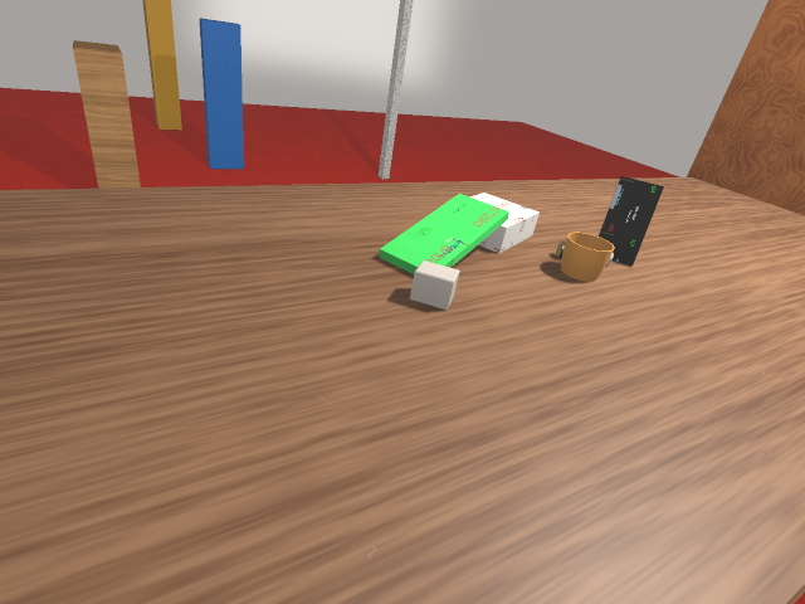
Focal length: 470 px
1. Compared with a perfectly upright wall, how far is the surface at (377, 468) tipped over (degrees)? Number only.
90
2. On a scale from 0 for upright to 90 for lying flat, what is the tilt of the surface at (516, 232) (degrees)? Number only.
1
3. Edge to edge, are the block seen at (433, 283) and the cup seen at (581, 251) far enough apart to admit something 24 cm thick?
no
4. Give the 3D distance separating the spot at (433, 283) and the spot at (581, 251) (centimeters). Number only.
20
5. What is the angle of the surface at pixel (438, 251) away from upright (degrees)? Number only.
76
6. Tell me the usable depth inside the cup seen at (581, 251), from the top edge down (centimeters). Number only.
4
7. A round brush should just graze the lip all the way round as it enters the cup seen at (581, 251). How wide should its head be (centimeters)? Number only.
5
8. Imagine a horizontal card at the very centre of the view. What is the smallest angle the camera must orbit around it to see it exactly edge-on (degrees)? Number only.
30
